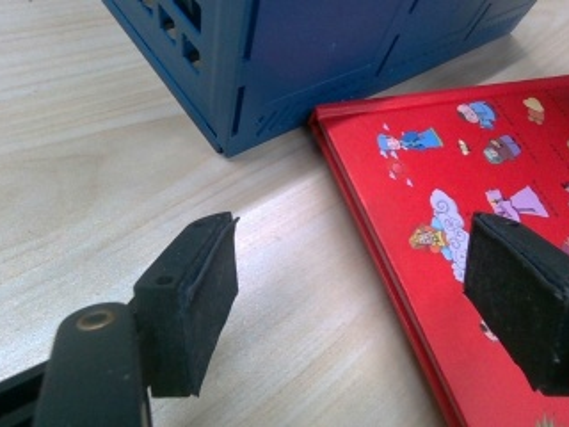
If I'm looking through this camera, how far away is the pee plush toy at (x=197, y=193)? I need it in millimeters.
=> Not found
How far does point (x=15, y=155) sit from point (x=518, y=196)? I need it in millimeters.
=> 204
